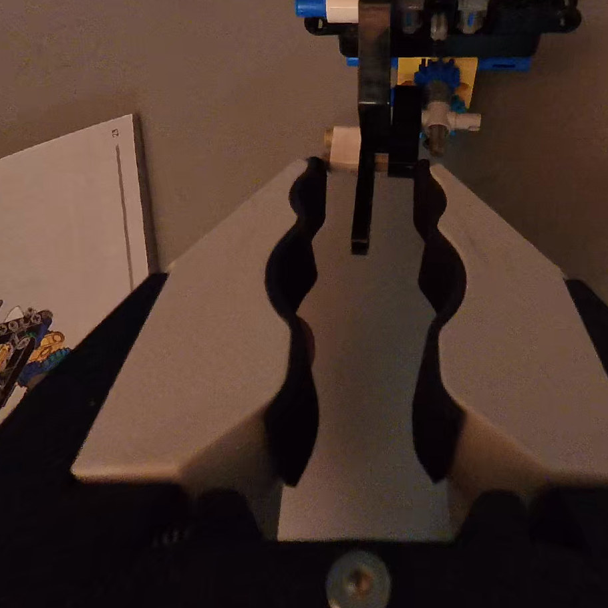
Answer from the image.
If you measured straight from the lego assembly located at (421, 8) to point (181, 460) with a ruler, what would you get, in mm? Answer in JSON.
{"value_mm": 115}
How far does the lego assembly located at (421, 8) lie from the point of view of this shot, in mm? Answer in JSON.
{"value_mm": 123}
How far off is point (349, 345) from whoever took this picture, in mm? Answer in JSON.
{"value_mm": 174}
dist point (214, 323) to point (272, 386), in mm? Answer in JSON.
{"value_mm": 16}
